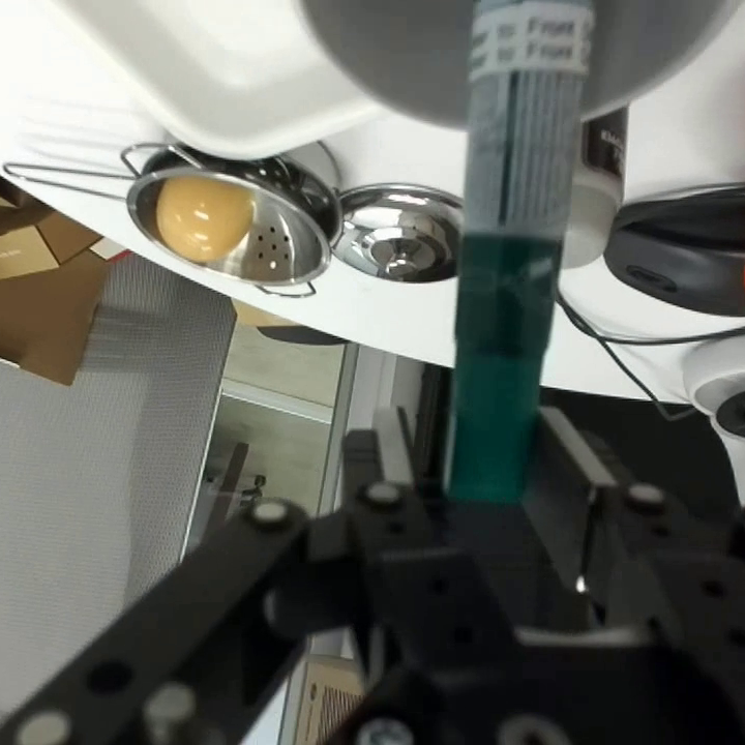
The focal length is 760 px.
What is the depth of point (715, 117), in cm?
29.0
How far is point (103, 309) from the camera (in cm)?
82.1
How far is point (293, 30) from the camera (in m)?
0.29
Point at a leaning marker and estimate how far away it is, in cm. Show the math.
Position in the image: (510, 254)
Endpoints: (461, 245), (561, 254)
Apparent span = sqrt((561 - 461)**2 + (254 - 245)**2) = 100 px
True span ~ 1.8 cm
Depth = focal length * true span / apparent span = 760 * 1.8 / 100 = 13.7 cm
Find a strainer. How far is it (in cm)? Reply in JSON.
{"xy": [281, 245], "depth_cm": 37.7}
